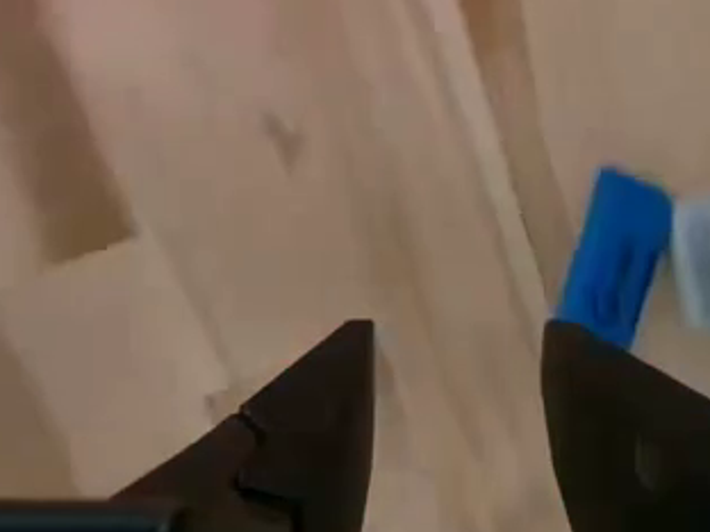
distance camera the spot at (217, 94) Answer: The spot at (217, 94) sits about 17.6 centimeters away.
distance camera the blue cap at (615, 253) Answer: The blue cap at (615, 253) sits about 20.3 centimeters away.
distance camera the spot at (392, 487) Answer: The spot at (392, 487) sits about 20.1 centimeters away.
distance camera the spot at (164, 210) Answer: The spot at (164, 210) sits about 17.8 centimeters away.
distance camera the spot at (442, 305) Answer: The spot at (442, 305) sits about 19.6 centimeters away.
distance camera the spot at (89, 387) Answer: The spot at (89, 387) sits about 18.0 centimeters away.
